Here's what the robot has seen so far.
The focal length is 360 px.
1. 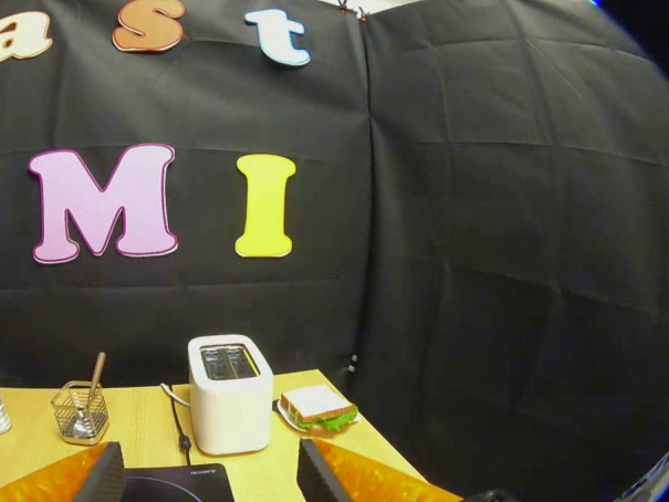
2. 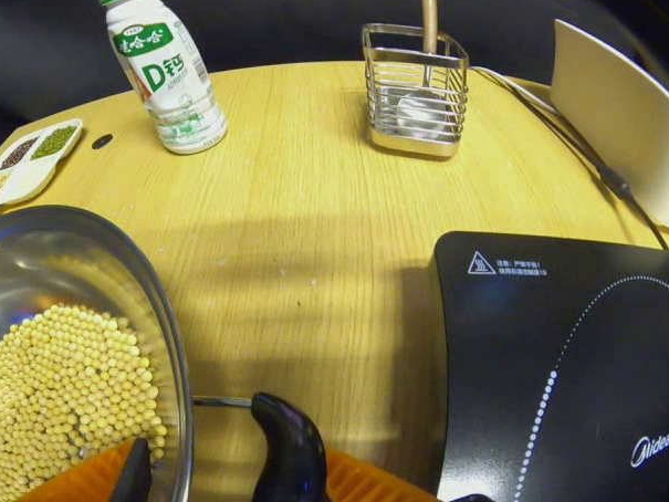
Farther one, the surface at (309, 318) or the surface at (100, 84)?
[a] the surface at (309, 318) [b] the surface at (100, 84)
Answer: [b]
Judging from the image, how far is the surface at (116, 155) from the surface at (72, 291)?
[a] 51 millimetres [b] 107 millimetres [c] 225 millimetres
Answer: [c]
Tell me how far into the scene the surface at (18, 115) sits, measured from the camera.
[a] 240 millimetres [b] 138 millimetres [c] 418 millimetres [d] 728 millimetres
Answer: [c]
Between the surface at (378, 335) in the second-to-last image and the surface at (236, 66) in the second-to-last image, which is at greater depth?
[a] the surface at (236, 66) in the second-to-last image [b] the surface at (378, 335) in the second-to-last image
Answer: [b]
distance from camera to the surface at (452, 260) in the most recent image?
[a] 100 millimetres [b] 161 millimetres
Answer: [b]
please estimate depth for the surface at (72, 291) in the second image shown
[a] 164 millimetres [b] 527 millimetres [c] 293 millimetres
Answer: [a]
